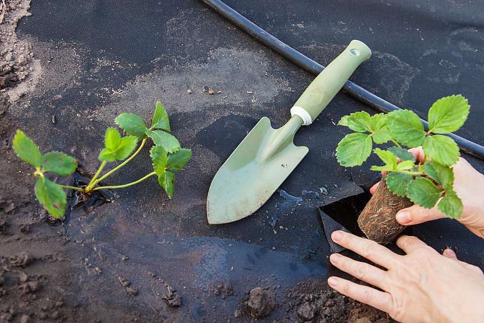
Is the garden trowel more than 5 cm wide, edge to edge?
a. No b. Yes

b

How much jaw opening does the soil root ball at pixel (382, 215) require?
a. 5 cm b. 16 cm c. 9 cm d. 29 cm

a

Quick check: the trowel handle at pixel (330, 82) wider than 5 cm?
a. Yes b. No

b

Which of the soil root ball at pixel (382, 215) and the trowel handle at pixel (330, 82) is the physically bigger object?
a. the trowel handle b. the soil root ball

a

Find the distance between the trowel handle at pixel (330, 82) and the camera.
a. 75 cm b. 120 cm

a

